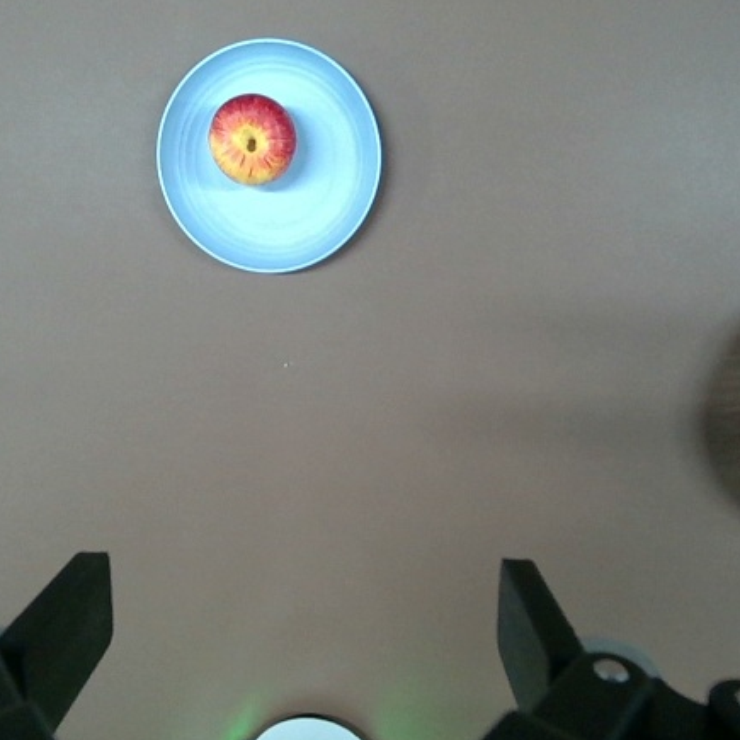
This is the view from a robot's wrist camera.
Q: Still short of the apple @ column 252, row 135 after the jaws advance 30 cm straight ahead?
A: yes
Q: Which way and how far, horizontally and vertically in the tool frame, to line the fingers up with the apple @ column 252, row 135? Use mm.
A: 68 mm to the left and 202 mm up
